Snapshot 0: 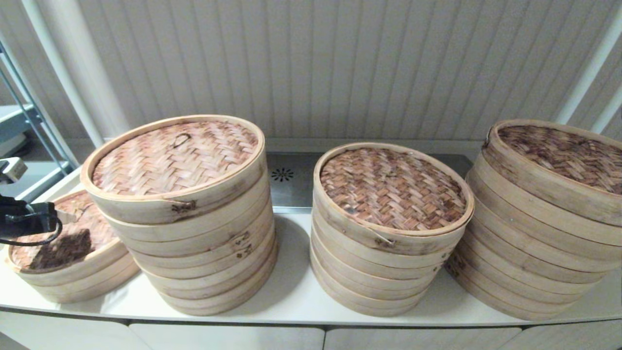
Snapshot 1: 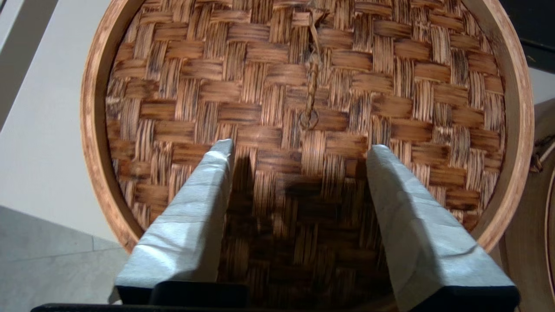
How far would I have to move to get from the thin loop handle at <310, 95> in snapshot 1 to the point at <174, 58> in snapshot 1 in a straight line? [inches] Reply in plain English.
The distance from the thin loop handle at <310, 95> in snapshot 1 to the point at <174, 58> in snapshot 1 is 3.4 inches.

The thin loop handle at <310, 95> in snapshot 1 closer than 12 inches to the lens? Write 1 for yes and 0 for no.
1

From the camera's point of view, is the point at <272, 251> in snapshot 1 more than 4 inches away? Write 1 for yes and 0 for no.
1

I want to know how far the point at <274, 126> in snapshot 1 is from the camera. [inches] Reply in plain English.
Looking through the camera, the point at <274, 126> in snapshot 1 is about 6.5 inches away.

